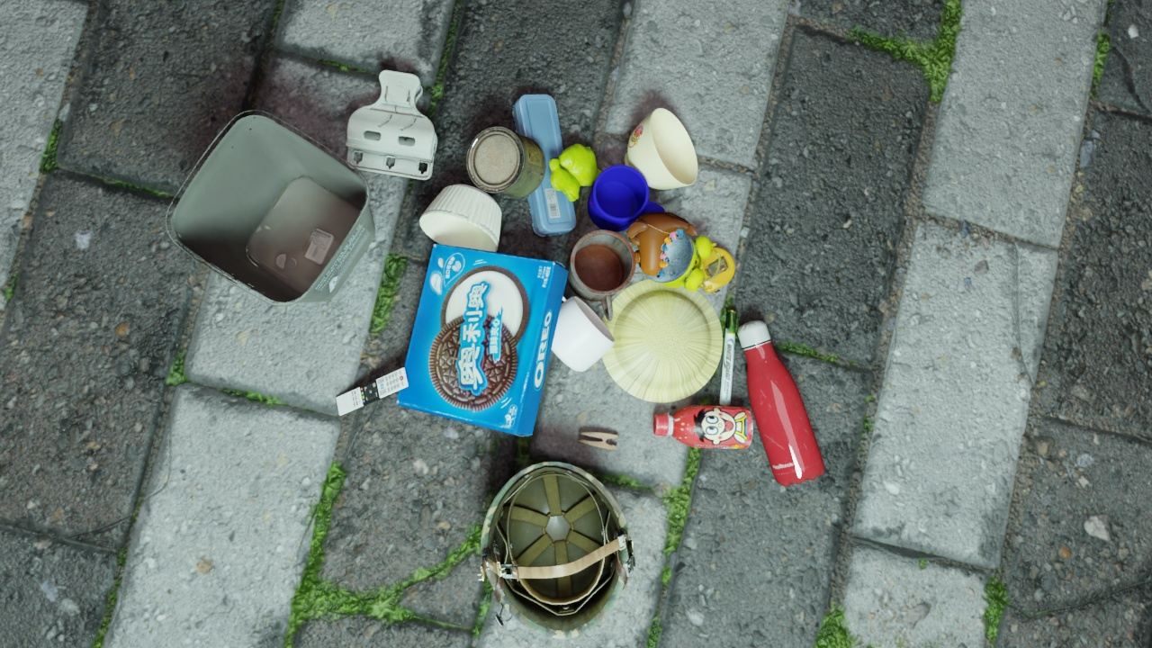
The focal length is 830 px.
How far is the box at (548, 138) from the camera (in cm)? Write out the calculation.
Edges: (530, 94), (556, 235)
Physical span across the view ≈ 21.3 cm
Span in the image = √((556 - 530)² + (235 - 94)²) = 143 px
Distance = focal length · physical span / span in the image = 830 · 21.3 / 143 = 123.6 cm
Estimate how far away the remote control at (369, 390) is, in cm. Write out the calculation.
Edges: (336, 407), (407, 376)
Physical span across the view ≈ 10.8 cm
Span in the image = √((407 - 336)² + (407 - 376)²) = 77 px
Distance = focal length · physical span / span in the image = 830 · 10.8 / 77 = 116.4 cm
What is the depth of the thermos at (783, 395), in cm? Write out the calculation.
Edges: (749, 321), (802, 482)
Physical span across the view ≈ 24.6 cm
Span in the image = √((802 - 749)² + (482 - 321)²) = 169 px
Distance = focal length · physical span / span in the image = 830 · 24.6 / 169 = 120.8 cm
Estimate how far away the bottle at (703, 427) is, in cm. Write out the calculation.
Edges: (653, 426), (752, 426)
Physical span across the view ≈ 14.3 cm
Span in the image = 752 - 653 = 99 px
Distance = focal length · physical span / span in the image = 830 · 14.3 / 99 = 119.9 cm
